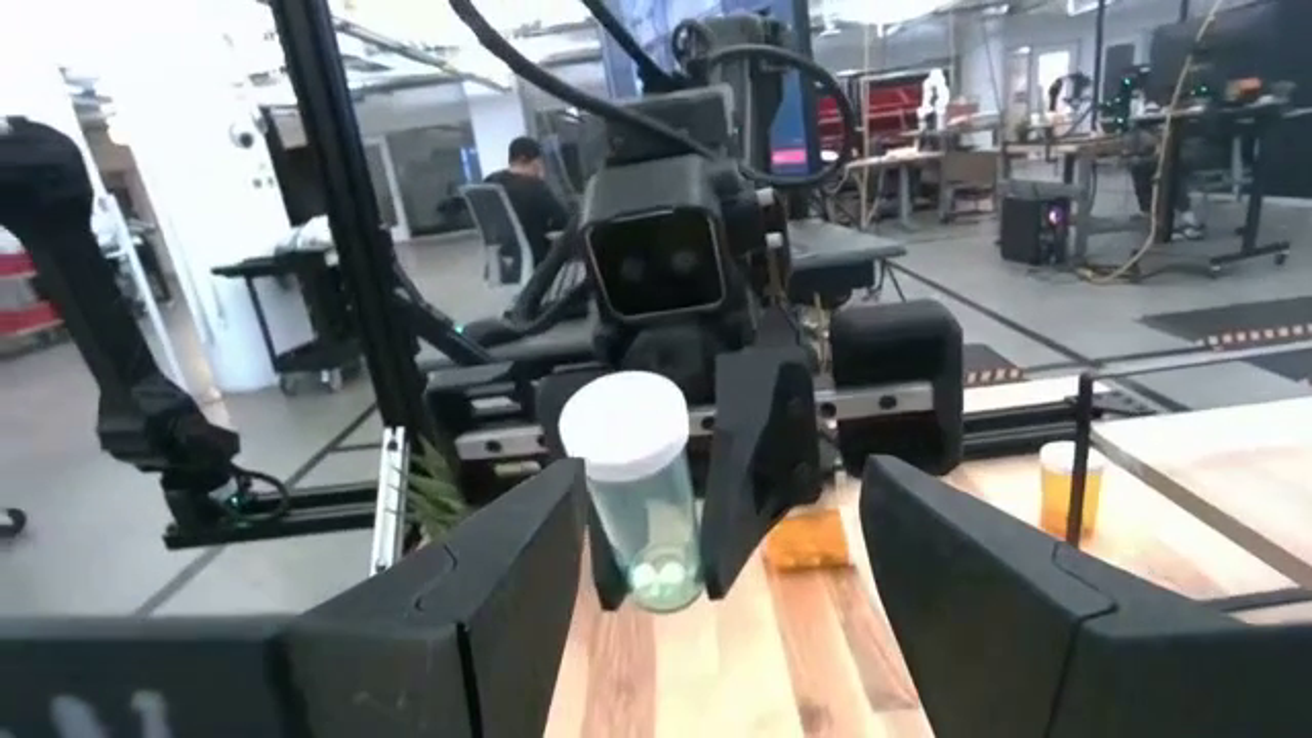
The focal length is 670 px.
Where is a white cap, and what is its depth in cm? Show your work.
Location: (626, 413)
Edges: (558, 426), (687, 426)
Span in the image = 687 - 558 = 129 px
Actual span: about 2.8 cm
Distance = focal length * actual span / span in the image = 670 * 2.8 / 129 = 14.5 cm
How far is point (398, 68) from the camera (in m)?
4.287
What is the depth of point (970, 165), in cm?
509.8
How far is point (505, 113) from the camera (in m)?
4.369
